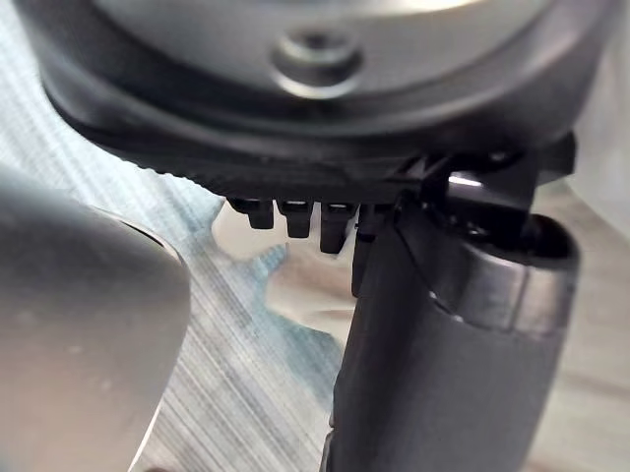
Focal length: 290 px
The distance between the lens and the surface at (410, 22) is 39 millimeters.
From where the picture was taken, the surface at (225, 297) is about 570 millimeters away.
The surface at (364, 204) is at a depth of 84 millimeters.
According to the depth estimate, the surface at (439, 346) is 45 millimeters from the camera.
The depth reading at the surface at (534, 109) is 45 millimeters.
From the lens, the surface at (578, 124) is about 73 millimeters away.
